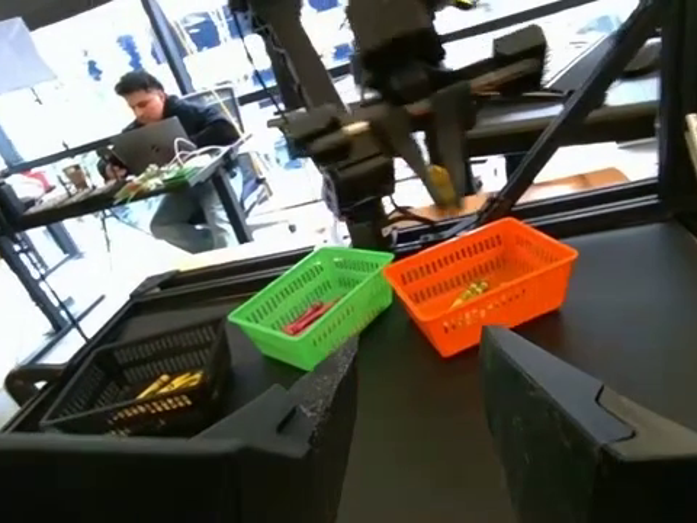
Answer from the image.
Operator: The person at 195,116 or the surface at 86,61: which one is nearer the camera?
Robot: the person at 195,116
Operator: Let me know the depth of the surface at 325,345. In cm, please. No need to be exact. Don't use digits.
Robot: forty-five centimetres
Operator: I need to know which of the surface at 259,493 and the surface at 51,256 is farther from the camera.
Robot: the surface at 51,256
Operator: How far back from the lens is the surface at 145,212? In cm, please. No need to be exact. Don't use digits.
Robot: two hundred ninety-six centimetres
Operator: Please estimate how far the person at 195,116 lies from the surface at 138,23. In cm, please. No need to be exact. Don't use digits.
Robot: one hundred twenty-one centimetres
Operator: What's the range from the camera to the surface at 71,289? In cm, please. No need to be exact. Don't use digits.
Robot: three hundred nineteen centimetres
Operator: Give an estimate of the distance between the surface at 259,493 and the surface at 145,212. In cm, please. No need to be exact. Don't use digits.
Robot: three hundred eighteen centimetres
